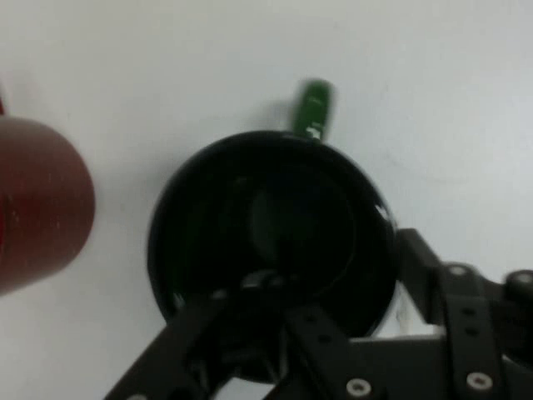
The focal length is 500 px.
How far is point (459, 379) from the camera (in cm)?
9.2
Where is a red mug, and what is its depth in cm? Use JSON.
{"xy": [37, 201], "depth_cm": 20.9}
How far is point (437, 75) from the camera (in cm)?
24.6
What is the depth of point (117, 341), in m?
0.272
